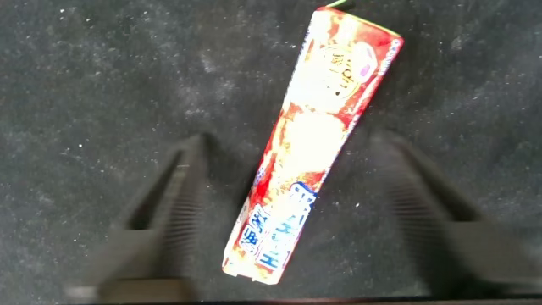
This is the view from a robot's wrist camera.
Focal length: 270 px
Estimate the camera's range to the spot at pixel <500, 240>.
0.070 m

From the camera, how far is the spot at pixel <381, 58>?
0.091 m

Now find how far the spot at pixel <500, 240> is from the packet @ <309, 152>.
0.060 m

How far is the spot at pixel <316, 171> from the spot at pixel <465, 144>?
0.075 m

